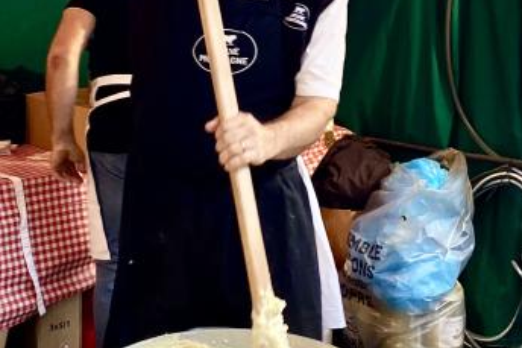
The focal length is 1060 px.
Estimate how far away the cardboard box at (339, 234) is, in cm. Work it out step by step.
Endpoints: (351, 210), (337, 268)
Real span ≈ 30.3 cm
Span in the image = √((351 - 337)² + (268 - 210)²) = 60 px
Depth = focal length × real span / span in the image = 1060 × 30.3 / 60 = 535.3 cm
